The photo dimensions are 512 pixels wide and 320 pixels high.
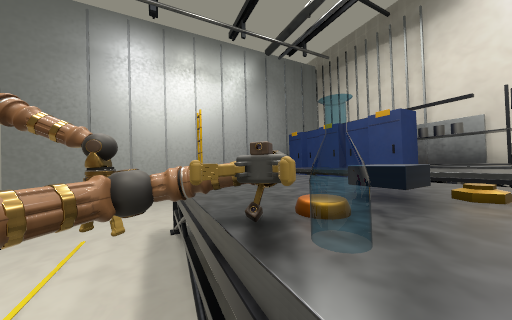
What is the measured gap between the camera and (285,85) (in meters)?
7.605

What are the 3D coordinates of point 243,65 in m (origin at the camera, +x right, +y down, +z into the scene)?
(-0.449, -3.396, 6.838)

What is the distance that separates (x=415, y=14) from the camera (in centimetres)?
516.8

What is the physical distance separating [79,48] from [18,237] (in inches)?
267.93

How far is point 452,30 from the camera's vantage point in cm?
453.1

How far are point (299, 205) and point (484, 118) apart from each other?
20.148ft

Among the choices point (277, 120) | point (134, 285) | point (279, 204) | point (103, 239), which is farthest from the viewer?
point (277, 120)

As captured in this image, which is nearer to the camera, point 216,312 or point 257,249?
point 257,249

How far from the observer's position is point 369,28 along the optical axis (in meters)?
6.284

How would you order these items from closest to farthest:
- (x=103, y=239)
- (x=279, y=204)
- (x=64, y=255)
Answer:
(x=279, y=204), (x=64, y=255), (x=103, y=239)

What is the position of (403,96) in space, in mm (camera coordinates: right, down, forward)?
(4232, -1822, 5459)

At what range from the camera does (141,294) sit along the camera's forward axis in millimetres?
1499

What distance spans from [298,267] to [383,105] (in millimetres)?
7204

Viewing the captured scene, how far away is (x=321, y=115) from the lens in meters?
8.198

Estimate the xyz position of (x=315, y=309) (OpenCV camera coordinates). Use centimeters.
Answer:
(4.3, 10.9, 13.9)

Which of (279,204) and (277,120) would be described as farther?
(277,120)

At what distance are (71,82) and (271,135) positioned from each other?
5846mm

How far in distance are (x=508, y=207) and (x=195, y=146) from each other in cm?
613.0

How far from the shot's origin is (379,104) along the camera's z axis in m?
5.961

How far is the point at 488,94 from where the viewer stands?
159.85 inches

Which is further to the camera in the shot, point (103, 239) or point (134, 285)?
point (103, 239)

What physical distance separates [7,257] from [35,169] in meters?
3.189

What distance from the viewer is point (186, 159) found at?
5864mm
